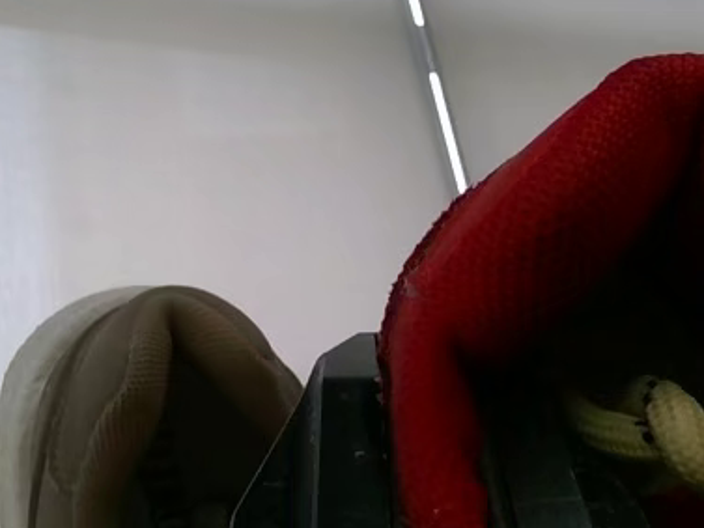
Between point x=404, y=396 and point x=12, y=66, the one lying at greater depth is point x=12, y=66.
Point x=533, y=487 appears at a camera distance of 6 cm.
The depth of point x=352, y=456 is 6 cm.
